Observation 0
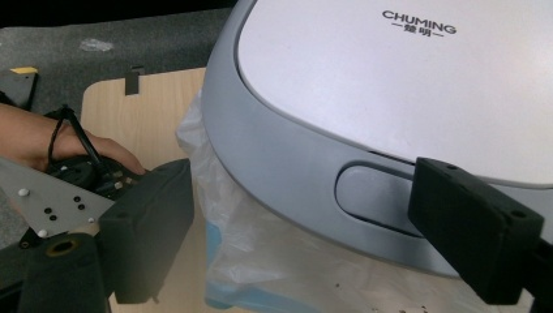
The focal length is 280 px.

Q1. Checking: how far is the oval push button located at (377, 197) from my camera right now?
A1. About 0.104 m

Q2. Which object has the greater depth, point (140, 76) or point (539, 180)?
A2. Point (140, 76)

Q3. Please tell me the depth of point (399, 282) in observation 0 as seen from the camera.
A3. About 0.115 m

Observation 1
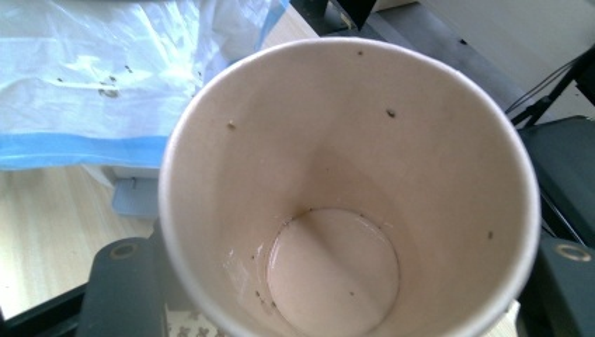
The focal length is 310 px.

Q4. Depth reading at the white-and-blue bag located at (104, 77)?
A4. About 0.144 m

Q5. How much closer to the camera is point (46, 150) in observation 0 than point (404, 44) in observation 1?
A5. 1.438 m

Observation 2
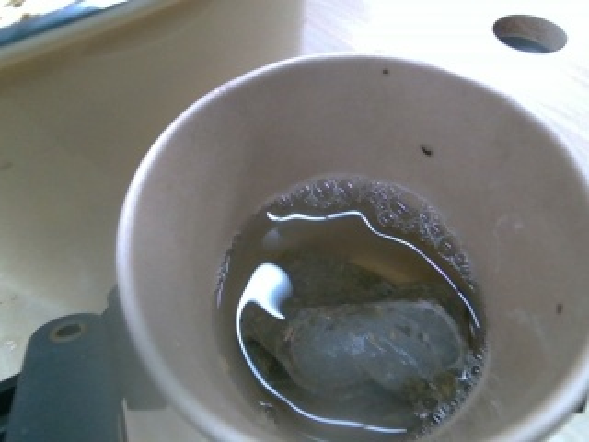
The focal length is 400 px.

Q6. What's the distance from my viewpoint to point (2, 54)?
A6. About 0.062 m

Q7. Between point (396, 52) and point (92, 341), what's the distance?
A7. About 0.268 m

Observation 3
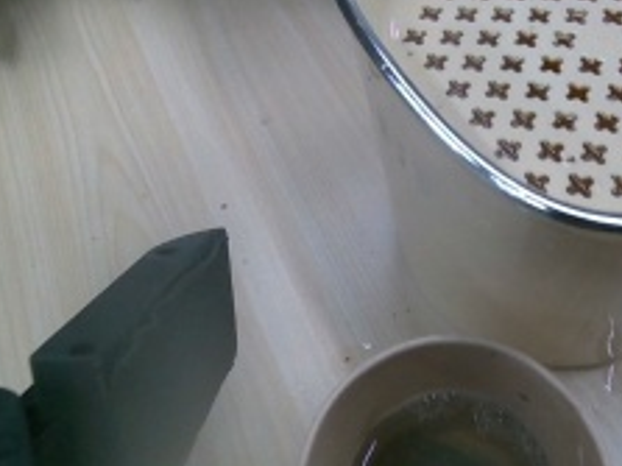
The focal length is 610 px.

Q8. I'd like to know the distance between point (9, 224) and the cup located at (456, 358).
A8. About 0.233 m

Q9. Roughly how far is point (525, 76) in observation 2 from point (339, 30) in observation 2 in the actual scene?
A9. About 0.129 m

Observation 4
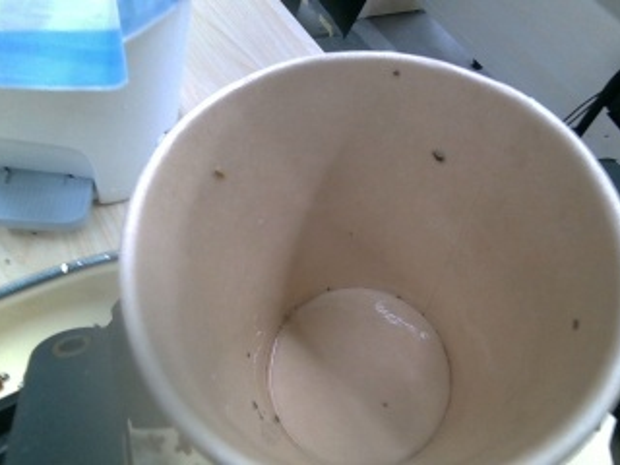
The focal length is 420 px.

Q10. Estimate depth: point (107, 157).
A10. About 0.269 m

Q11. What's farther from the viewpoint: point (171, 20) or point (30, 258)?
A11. Point (30, 258)

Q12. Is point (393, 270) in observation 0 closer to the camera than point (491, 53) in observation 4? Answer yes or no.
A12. Yes

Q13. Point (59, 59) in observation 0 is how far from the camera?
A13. About 1.315 m

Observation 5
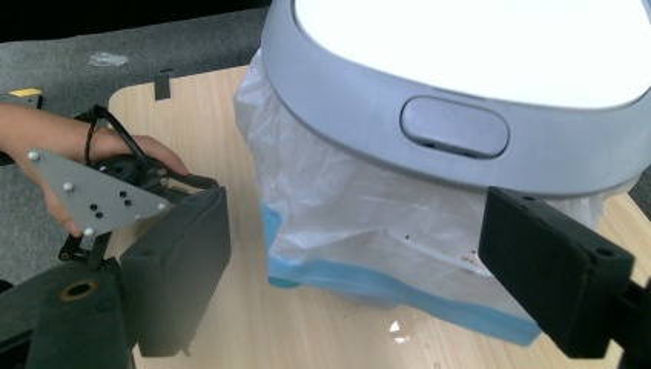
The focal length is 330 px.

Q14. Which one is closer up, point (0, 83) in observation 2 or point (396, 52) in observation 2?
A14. Point (0, 83) in observation 2

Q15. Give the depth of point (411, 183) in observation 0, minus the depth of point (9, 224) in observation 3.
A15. -0.202 m

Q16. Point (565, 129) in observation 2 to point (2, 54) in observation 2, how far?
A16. About 0.260 m

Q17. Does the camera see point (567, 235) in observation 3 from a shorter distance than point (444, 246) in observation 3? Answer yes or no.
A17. Yes

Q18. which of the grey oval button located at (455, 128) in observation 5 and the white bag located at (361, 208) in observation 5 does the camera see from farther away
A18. The white bag

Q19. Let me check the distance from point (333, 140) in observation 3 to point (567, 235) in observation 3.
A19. About 0.188 m

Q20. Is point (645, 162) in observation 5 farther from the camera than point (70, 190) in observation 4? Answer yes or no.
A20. No

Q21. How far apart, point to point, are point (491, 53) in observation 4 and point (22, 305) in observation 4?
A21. About 1.630 m

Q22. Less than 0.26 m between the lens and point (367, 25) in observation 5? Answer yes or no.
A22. Yes

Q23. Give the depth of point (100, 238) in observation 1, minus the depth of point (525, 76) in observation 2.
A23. 0.049 m

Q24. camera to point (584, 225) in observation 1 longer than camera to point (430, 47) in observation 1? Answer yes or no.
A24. No

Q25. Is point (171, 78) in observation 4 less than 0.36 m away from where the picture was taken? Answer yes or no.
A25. Yes

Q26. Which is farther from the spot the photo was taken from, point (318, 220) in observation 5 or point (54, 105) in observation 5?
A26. Point (54, 105) in observation 5

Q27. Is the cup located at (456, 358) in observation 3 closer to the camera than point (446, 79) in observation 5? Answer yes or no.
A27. No

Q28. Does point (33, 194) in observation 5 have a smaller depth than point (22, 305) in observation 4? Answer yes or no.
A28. No

